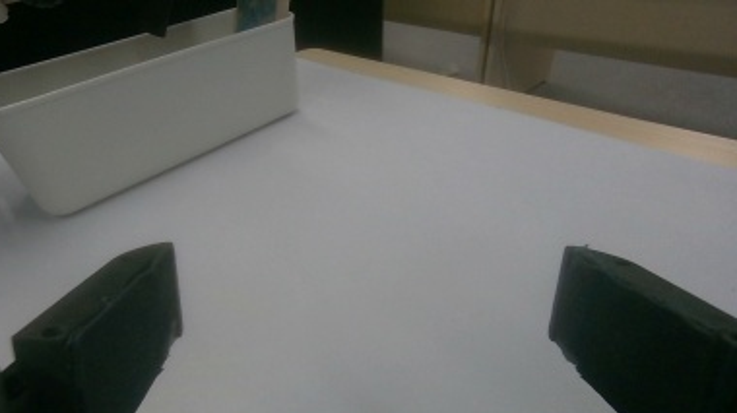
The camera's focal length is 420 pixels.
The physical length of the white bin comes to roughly 0.256 m.
